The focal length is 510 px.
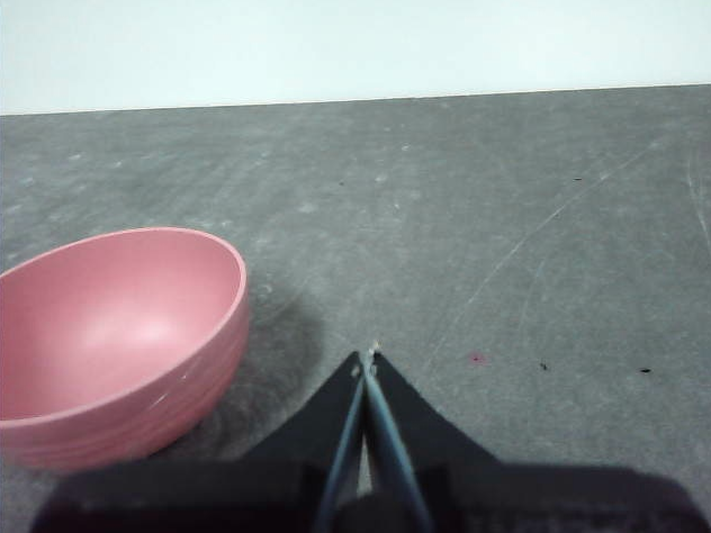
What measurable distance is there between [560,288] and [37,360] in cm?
31.9

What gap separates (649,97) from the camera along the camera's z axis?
0.632m

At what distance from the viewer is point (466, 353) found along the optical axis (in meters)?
0.298

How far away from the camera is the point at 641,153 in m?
0.497

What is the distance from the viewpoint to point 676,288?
1.068 ft

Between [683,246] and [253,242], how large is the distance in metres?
0.329

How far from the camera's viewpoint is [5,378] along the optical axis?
0.262 meters

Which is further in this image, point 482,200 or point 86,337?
point 482,200

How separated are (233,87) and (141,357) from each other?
0.568m

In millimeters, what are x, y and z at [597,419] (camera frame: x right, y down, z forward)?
(121, 76, 251)

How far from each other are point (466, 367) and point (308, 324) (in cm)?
10.7

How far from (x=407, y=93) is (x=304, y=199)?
1.092ft

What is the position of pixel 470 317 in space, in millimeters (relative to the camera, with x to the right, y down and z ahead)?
(74, 33, 323)

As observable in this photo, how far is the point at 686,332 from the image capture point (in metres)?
0.292

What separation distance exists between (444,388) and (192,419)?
13.1 cm

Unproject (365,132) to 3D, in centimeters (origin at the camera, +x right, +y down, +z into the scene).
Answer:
(1.2, -16.8, 63.2)

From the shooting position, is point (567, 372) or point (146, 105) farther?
point (146, 105)

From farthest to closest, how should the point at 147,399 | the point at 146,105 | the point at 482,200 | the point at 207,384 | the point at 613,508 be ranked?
the point at 146,105 → the point at 482,200 → the point at 207,384 → the point at 147,399 → the point at 613,508

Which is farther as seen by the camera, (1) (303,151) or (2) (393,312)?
(1) (303,151)

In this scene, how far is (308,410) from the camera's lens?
96mm

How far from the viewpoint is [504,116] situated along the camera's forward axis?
629 millimetres

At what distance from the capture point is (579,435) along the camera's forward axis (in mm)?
245

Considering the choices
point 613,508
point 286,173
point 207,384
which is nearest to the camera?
point 613,508
